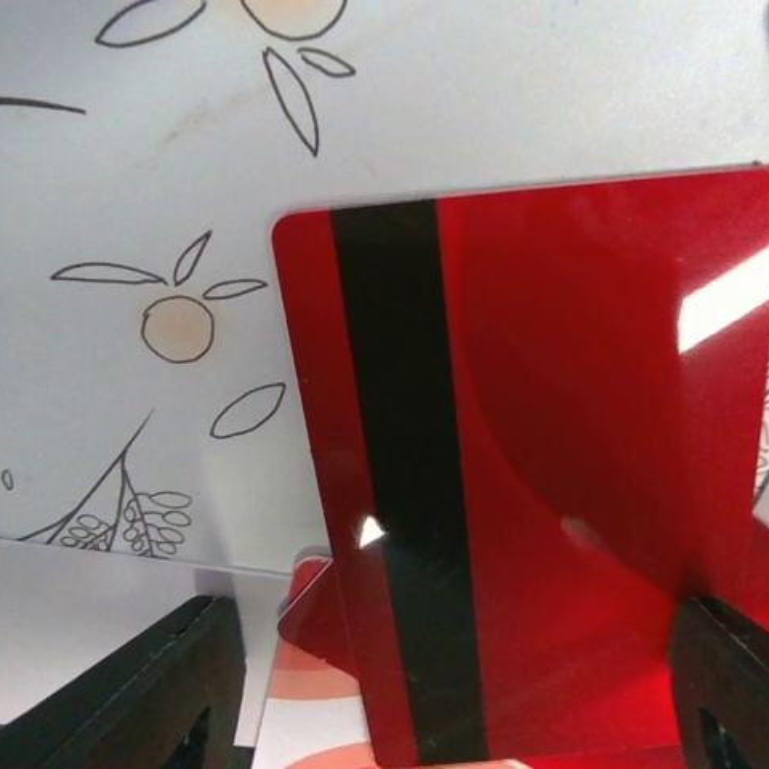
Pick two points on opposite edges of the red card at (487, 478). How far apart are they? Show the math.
True size: about 5.5 cm
Edges: (323, 495), (755, 452)
Size in the image = sqrt((755 - 323)^2 + (495 - 452)^2) = 434 px
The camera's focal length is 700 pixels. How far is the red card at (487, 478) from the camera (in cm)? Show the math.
Distance from the camera = focal length * true size / size in the image = 700 * 5.5 / 434 = 8.9 cm
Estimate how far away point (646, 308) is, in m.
0.079
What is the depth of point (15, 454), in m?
0.085
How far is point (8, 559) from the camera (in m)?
0.092
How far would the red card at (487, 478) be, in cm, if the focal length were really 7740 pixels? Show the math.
Distance from the camera = focal length * true size / size in the image = 7740 * 5.5 / 434 = 98.1 cm
